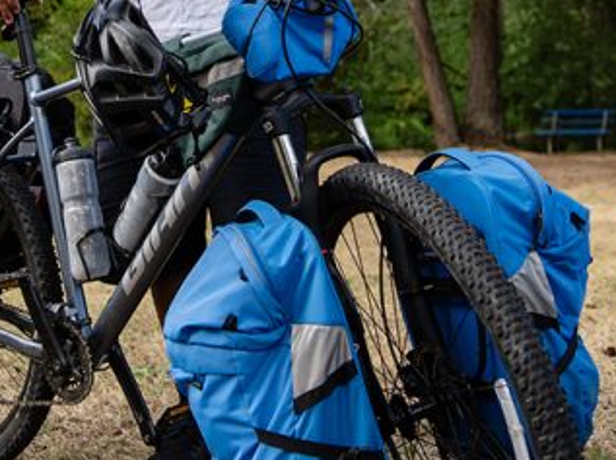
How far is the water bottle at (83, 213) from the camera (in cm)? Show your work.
Edge pixels: (70, 145), (95, 281)
Actual size ≈ 29.4 cm
Apparent size = √((95 − 70)² + (281 − 145)²) = 138 px
Focal length ≈ 1300 px
Distance from the camera = focal length × actual size ÷ apparent size = 1300 × 29.4 ÷ 138 = 277.0 cm
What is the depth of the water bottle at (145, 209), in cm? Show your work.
Edge pixels: (171, 151), (121, 252)
Actual size ≈ 22.5 cm
Apparent size = √((171 − 121)² + (252 − 151)²) = 113 px
Distance from the camera = focal length × actual size ÷ apparent size = 1300 × 22.5 ÷ 113 = 258.8 cm
